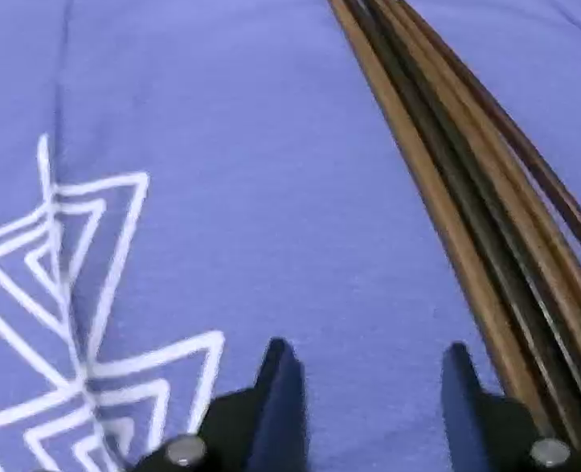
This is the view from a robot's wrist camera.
closer to viewer point <255, 202> vs point <324, 414>	point <324, 414>
point <357, 170> z distance from camera	16 cm
depth at point <34, 30>	22 cm
range to point <271, 101>	18 cm
